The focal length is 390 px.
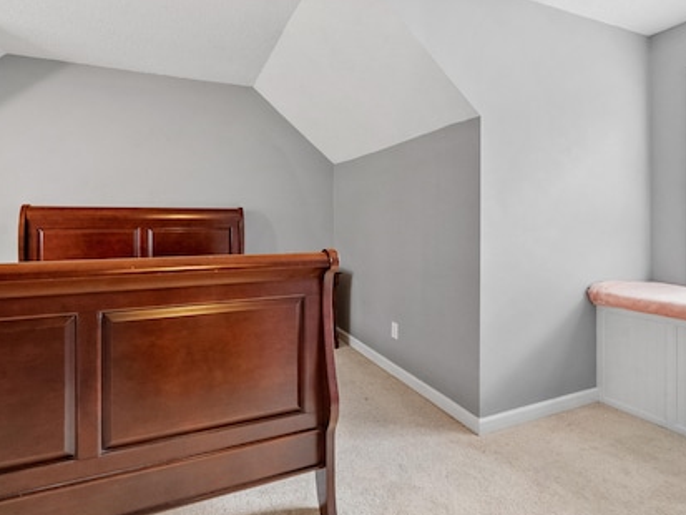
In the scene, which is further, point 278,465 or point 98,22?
point 98,22

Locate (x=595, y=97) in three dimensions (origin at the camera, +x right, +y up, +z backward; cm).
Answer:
(156, 100, -249)

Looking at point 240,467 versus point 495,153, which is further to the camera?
point 495,153

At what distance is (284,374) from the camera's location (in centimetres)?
140

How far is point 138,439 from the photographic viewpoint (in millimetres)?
1187

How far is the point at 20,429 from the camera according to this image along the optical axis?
105 centimetres

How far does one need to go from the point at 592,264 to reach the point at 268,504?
227 cm

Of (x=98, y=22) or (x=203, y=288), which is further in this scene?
(x=98, y=22)

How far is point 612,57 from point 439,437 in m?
2.56

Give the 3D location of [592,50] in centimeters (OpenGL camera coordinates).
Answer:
(153, 129, -247)

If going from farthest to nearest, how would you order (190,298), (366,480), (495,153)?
(495,153), (366,480), (190,298)

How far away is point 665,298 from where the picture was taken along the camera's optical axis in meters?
2.22

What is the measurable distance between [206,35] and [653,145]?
121 inches

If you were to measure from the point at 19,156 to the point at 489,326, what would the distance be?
3.40m

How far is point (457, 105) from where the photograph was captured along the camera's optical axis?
2137 mm

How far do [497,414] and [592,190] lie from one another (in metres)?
1.47

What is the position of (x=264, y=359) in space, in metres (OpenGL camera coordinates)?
(-0.27, -0.35, -1.36)

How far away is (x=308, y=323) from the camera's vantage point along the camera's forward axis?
56.0 inches

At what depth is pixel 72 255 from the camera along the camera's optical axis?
2.77m

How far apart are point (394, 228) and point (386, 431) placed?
137cm

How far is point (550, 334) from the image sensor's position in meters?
2.39

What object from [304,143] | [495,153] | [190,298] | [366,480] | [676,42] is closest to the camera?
[190,298]

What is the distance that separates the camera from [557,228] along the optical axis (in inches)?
93.7
